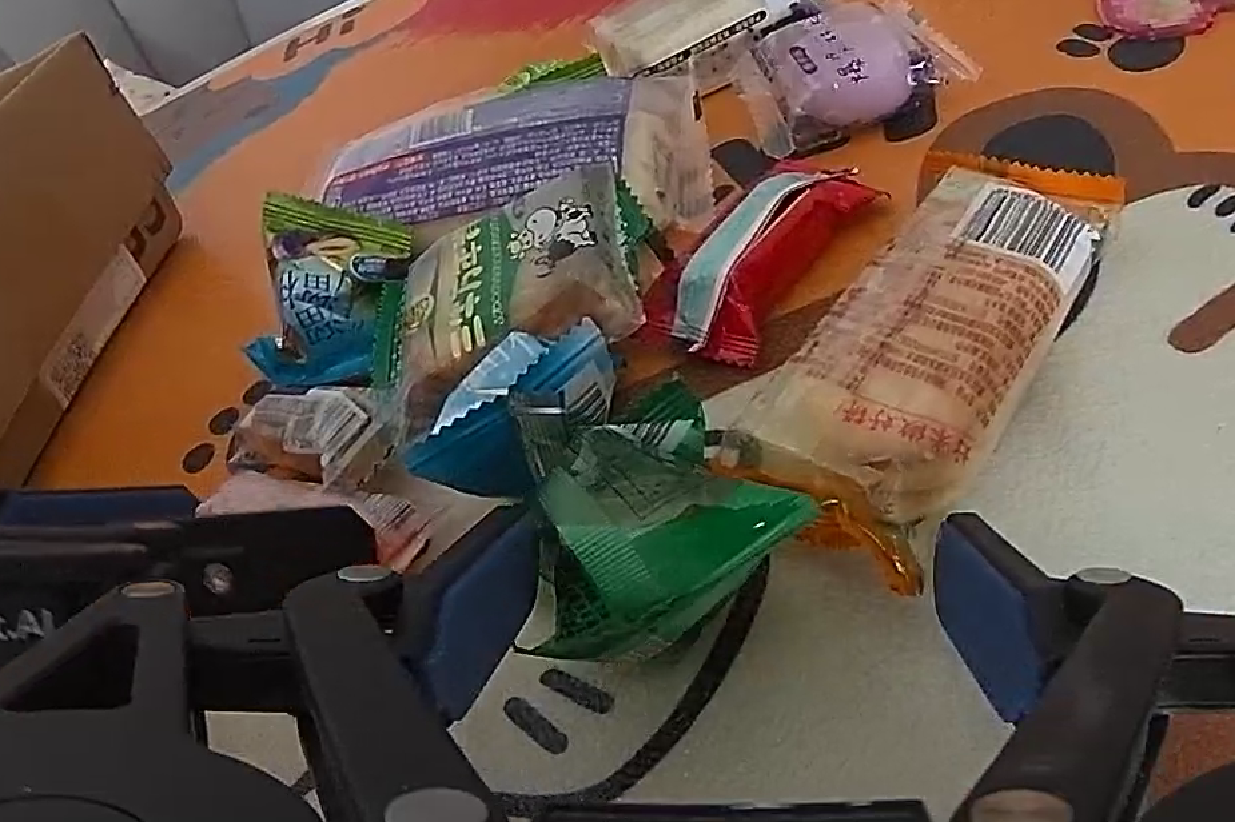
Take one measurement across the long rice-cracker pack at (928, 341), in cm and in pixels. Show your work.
Physical span ≈ 3.9 cm
Endpoints: (842, 295), (1022, 393)
Apparent span = √((1022 − 842)² + (393 − 295)²) = 205 px
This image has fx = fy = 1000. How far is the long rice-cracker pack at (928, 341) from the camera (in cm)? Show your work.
Depth = focal length × physical span ÷ apparent span = 1000 × 3.9 ÷ 205 = 19.0 cm
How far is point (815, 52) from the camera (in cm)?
27.8
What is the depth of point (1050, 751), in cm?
6.4
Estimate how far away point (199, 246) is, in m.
0.37
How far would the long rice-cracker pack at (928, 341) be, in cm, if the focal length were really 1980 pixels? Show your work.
Depth = focal length × physical span ÷ apparent span = 1980 × 3.9 ÷ 205 = 37.7 cm
